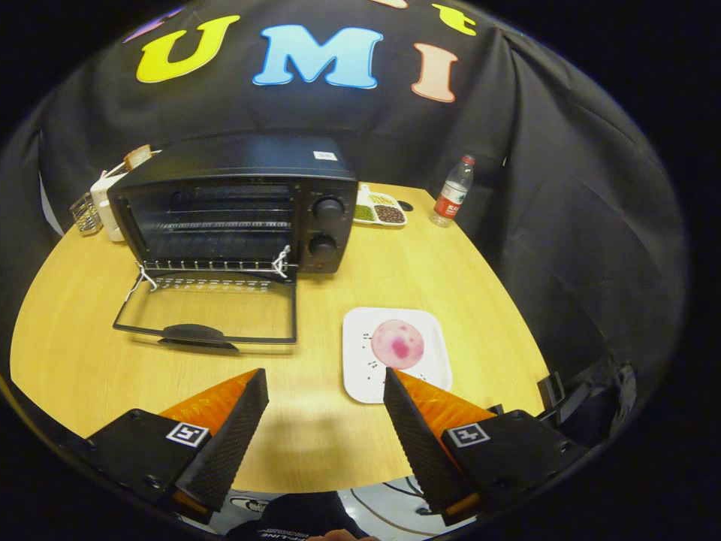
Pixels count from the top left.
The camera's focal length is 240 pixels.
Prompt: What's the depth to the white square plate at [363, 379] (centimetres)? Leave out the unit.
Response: 26.5

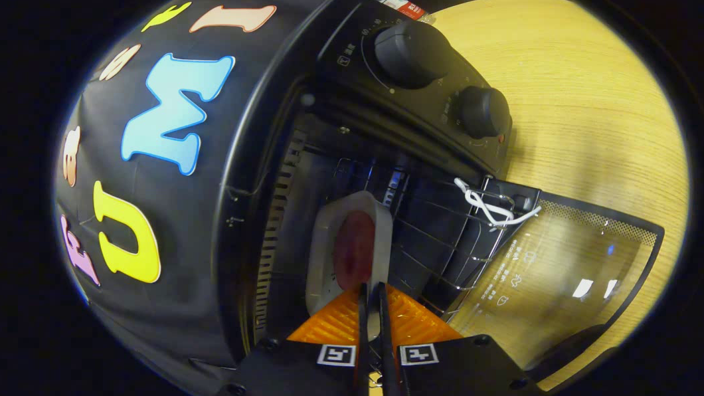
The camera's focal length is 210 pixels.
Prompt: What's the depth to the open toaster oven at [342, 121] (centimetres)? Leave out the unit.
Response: 8.7

